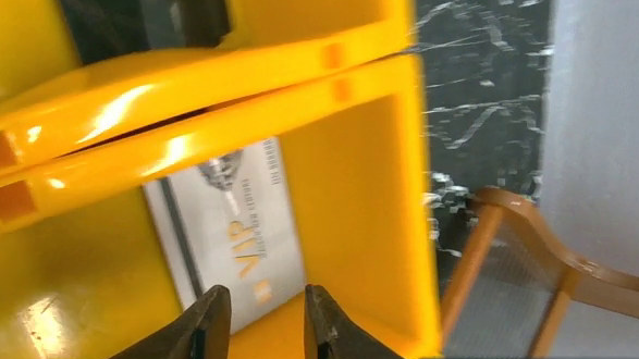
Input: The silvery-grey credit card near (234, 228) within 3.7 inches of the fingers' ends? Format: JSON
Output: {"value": true}
